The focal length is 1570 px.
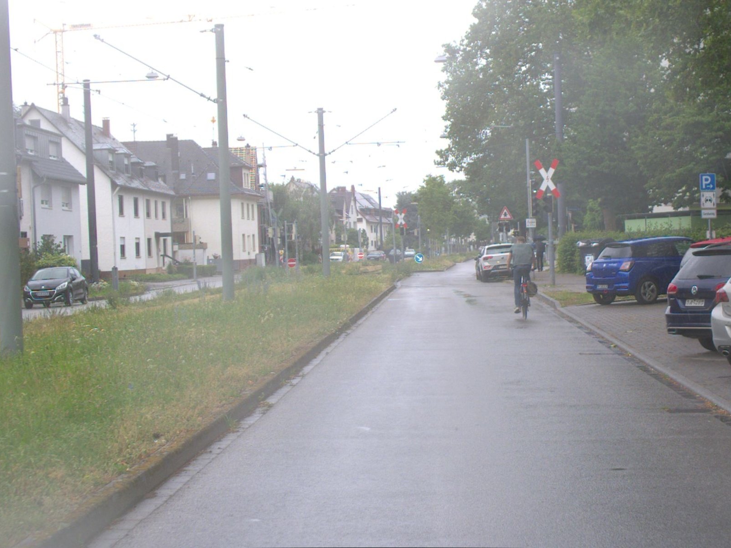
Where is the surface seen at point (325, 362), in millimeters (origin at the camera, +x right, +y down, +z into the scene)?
(-554, 1195, 21350)

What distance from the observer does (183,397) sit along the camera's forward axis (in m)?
13.9

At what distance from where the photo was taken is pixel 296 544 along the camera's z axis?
8.35 meters

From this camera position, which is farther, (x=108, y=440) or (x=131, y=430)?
(x=131, y=430)

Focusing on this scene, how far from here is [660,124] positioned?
6335 centimetres

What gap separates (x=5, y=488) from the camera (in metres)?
9.14

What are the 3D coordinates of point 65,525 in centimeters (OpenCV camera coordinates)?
(-153, 128, 801)

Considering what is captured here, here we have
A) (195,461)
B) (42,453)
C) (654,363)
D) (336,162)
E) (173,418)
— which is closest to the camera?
(42,453)

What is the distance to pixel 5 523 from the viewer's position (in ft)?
26.1

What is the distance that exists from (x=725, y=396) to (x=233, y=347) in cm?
690

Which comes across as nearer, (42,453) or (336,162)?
(42,453)

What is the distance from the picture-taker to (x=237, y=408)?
46.6 ft

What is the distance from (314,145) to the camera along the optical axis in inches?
2459

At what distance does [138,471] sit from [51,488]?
844 mm

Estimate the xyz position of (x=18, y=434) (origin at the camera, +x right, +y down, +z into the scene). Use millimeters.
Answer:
(-2441, 1120, 11016)

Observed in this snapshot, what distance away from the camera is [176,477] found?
10.6 m

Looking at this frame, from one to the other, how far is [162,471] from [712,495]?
11.6 ft

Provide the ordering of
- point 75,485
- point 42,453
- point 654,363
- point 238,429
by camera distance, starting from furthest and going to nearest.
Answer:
point 654,363
point 238,429
point 42,453
point 75,485

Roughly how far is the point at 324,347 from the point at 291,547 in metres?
14.3

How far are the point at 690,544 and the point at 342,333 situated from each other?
17860 millimetres

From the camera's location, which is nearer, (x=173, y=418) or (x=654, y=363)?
(x=173, y=418)

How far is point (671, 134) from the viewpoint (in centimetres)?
5730

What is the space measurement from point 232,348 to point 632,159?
152ft
